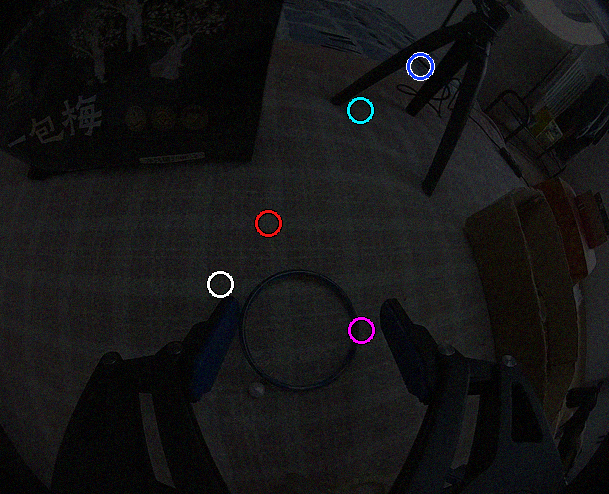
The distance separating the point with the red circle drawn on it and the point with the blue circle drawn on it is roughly 0.57 m.
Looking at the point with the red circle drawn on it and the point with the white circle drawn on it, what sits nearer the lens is the point with the white circle drawn on it.
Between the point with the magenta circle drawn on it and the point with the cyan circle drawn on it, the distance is 0.21 m.
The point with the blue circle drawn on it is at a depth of 0.40 m.
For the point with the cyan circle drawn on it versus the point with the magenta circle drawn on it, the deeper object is the point with the cyan circle drawn on it.
